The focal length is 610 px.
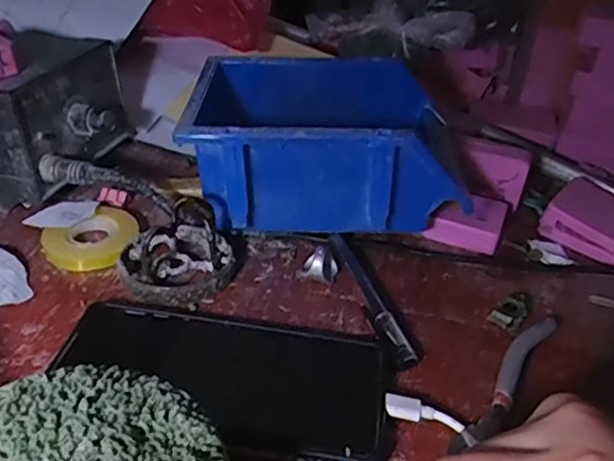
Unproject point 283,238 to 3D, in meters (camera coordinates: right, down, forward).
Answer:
(-0.016, 0.005, 0.408)

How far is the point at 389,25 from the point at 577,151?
20.3 centimetres

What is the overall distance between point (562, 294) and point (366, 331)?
13.6 centimetres

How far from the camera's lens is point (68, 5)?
506 mm

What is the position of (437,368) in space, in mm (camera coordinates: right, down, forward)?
(71, 75, 328)

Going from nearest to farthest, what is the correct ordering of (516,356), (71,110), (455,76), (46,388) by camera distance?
(46,388)
(516,356)
(71,110)
(455,76)

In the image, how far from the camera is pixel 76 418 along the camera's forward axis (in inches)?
8.26

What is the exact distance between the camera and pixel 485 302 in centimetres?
37.5

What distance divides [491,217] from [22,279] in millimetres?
304

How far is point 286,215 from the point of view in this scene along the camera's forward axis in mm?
398

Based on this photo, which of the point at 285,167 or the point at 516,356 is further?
the point at 285,167

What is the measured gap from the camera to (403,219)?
39.1 cm

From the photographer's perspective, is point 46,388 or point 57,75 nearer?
point 46,388

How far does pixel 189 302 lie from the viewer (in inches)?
13.72

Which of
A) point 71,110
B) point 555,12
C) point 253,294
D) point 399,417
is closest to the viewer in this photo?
point 399,417

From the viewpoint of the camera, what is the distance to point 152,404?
21.9 cm

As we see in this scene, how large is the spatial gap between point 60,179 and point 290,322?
0.185 meters

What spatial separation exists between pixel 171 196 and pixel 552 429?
0.310 meters

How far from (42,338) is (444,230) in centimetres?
26.0

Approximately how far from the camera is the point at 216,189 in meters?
0.374

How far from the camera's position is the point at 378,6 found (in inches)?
20.75

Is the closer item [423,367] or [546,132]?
[423,367]

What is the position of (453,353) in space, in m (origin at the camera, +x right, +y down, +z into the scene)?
(0.082, 0.068, 0.337)
